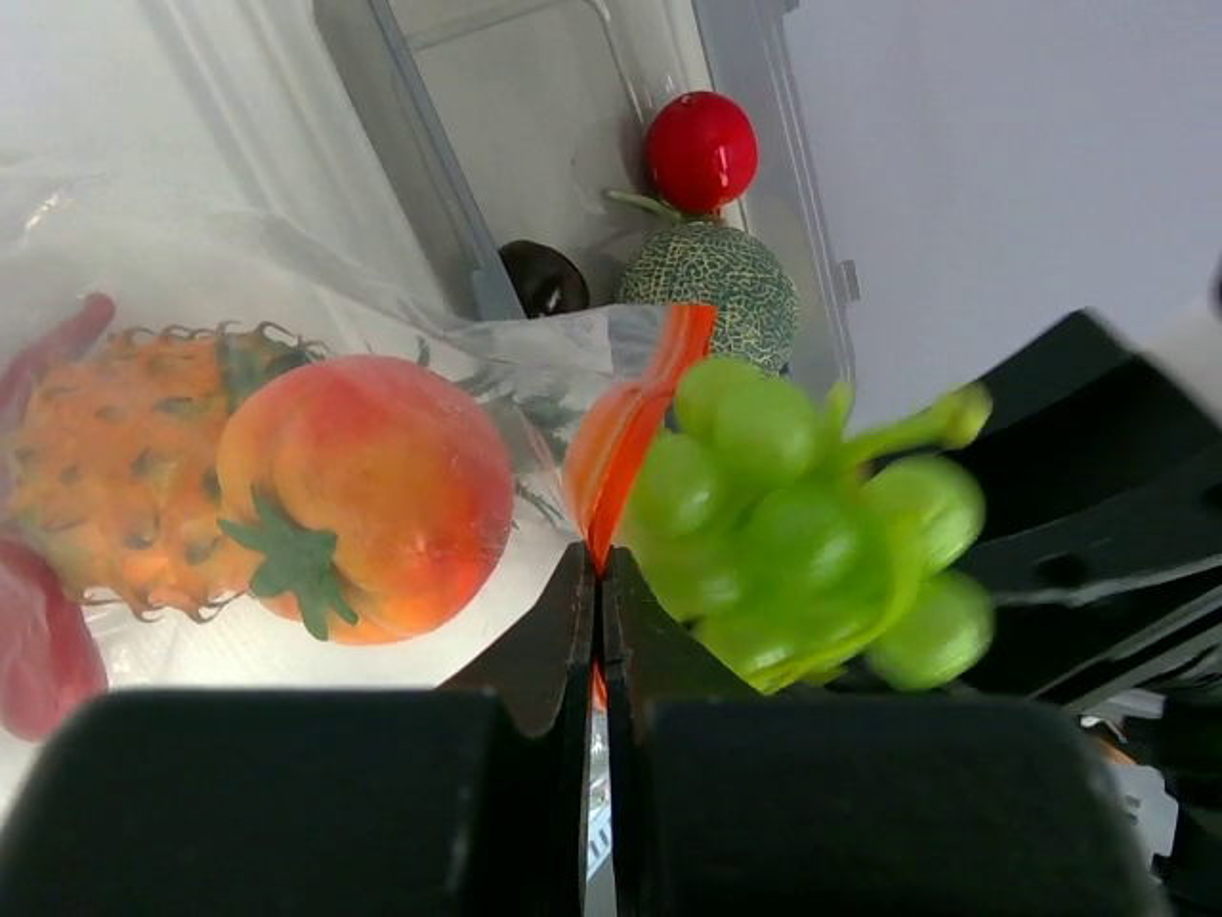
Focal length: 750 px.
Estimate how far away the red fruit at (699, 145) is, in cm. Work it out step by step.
True span ≈ 7.6 cm
Edge pixels: (683, 96), (720, 207)
Span in the image = √((720 − 683)² + (207 − 96)²) = 117 px
Distance from the camera = focal length × true span / span in the image = 750 × 7.6 / 117 = 48.7 cm
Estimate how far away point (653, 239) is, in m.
0.470
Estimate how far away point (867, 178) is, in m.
0.636
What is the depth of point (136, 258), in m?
0.313
